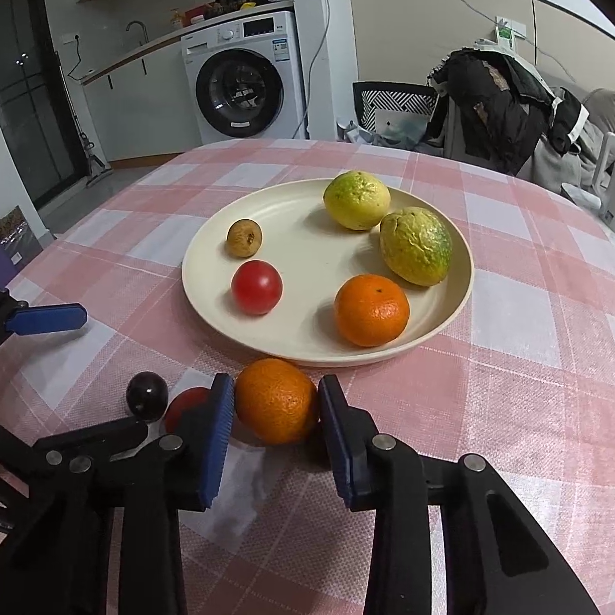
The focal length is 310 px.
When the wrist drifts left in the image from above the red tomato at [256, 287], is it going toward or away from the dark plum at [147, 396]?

toward

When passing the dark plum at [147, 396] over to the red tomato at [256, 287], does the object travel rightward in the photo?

yes

